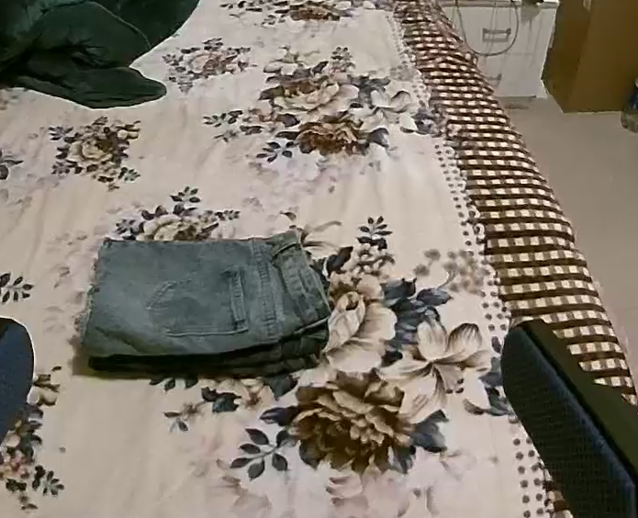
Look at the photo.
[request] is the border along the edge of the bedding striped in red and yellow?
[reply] No, brown and cream checks
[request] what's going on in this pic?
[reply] A folded denim garment lies on a bed with floral bedding, between two dark gripper fingers, with a dark green cloth at the top left and white drawers in the background.
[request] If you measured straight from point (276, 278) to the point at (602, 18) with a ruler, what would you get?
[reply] 159.0 cm
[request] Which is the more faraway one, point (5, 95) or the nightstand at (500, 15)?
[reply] The nightstand at (500, 15)
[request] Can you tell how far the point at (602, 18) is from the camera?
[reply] 164.6 cm
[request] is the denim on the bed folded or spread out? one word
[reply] folded
